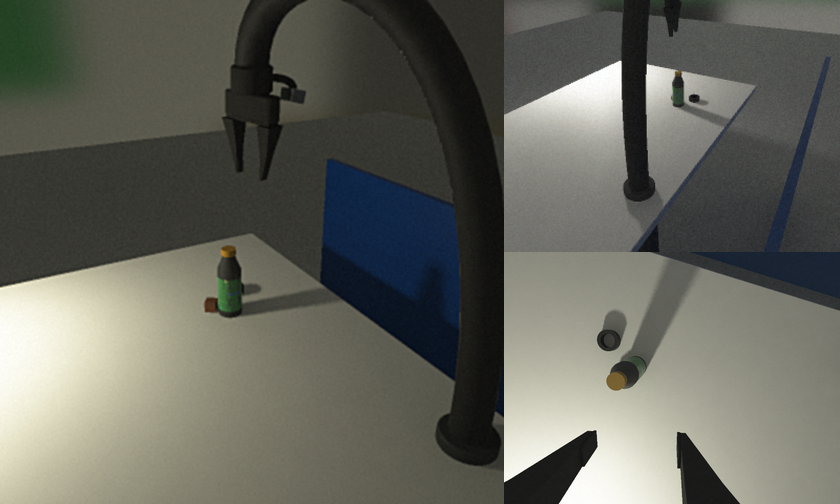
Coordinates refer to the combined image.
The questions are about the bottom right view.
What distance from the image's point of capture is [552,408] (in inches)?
18.83

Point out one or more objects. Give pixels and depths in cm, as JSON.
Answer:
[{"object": "bottle", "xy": [626, 373], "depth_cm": 32.0}]

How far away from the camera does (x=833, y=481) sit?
502 mm

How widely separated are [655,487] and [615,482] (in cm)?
11.1

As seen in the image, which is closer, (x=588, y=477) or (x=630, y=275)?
(x=630, y=275)

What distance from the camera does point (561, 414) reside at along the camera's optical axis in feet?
1.577

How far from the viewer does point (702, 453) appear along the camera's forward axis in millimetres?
494

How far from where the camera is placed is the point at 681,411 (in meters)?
0.470

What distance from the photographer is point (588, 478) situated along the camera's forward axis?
52.1 cm

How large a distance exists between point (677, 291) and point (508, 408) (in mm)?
512

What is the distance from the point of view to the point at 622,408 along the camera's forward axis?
0.473 metres

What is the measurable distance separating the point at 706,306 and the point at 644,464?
0.427 metres

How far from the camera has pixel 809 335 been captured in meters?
0.422

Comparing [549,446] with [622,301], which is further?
[549,446]

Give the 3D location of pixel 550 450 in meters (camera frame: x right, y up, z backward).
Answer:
(-0.326, -0.195, -0.505)

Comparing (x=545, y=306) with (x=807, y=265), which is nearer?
(x=545, y=306)

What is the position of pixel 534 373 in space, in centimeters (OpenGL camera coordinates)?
(-33.5, 1.1, -45.9)

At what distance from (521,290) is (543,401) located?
0.259 meters
